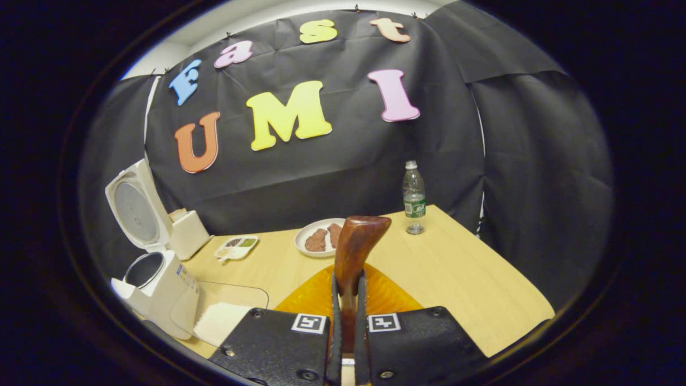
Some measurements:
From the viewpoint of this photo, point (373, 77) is 24.3 inches away.
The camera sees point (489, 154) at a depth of 26.2 inches.
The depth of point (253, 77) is 23.9 inches.
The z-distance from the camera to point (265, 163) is 28.1 inches.
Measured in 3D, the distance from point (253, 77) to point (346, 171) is 28.3 inches.
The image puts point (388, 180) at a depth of 29.1 inches.
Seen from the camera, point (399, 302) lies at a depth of 3.1 inches.
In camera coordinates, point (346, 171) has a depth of 28.5 inches.
